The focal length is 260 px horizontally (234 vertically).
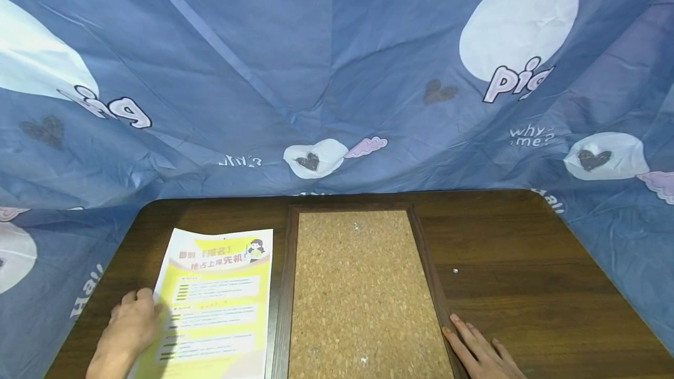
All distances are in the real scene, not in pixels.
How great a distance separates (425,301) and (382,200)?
0.26m

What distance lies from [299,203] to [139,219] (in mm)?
384

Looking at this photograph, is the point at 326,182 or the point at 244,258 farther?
the point at 326,182

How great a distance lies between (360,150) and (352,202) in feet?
0.57

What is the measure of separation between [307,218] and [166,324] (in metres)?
0.33

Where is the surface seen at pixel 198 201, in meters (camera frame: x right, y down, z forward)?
(-0.347, 0.030, 0.649)

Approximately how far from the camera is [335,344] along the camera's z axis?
0.43 meters

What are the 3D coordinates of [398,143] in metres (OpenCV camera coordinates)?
(0.118, -0.103, 0.530)

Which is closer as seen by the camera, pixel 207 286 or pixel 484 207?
pixel 207 286

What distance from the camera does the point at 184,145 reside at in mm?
420

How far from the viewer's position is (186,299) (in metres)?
0.48

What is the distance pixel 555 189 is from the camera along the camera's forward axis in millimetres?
646

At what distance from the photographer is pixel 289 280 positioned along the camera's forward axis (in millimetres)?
499

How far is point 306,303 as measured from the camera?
46.9cm

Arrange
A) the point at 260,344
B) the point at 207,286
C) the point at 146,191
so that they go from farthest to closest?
the point at 146,191, the point at 207,286, the point at 260,344

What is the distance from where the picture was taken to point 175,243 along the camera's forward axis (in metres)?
0.52

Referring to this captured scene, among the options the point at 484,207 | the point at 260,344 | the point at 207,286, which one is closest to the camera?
the point at 260,344

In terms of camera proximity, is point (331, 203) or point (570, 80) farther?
point (331, 203)

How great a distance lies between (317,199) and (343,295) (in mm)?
261

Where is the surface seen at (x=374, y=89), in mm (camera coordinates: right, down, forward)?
(52, -166, 392)

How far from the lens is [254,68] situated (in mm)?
285

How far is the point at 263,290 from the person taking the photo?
498 millimetres

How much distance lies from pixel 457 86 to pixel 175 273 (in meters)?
0.62
